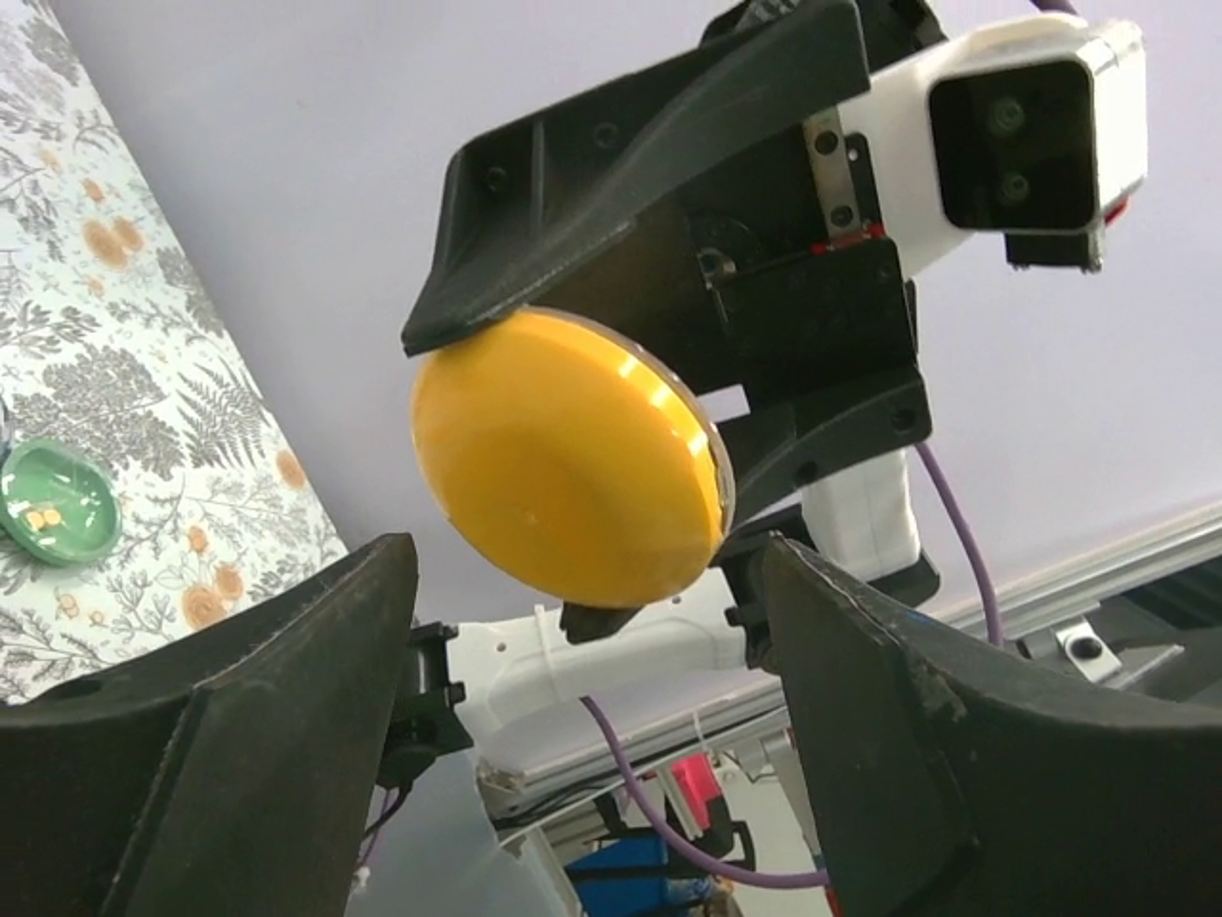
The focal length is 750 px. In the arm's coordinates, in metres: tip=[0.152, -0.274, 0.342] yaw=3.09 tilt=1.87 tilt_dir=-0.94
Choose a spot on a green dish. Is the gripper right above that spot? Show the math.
Green dish: pixel (44, 476)
Going straight down, the gripper lands at: (589, 555)
Gap right in the image ≈ -0.112 m
Gap up in the image ≈ 0.267 m
Image right, in the arm's axes = (cos(yaw), sin(yaw)) = (cos(3.09), sin(3.09)) = (-0.999, 0.052)
Image up, in the arm's axes = (-sin(yaw), cos(yaw)) = (-0.052, -0.999)
Move = gap right × image right + gap up × image up = -0.112 × (-0.999, 0.052) + 0.267 × (-0.052, -0.999) = (0.098, -0.273) m
New position = tip + move = (0.152, -0.274) + (0.098, -0.273) = (0.250, -0.547) m
Distance to move = √(0.098² + (-0.273)²) = 0.290 m
Lined up (within 0.02 m)? 0.290 ≥ 0.02, so no
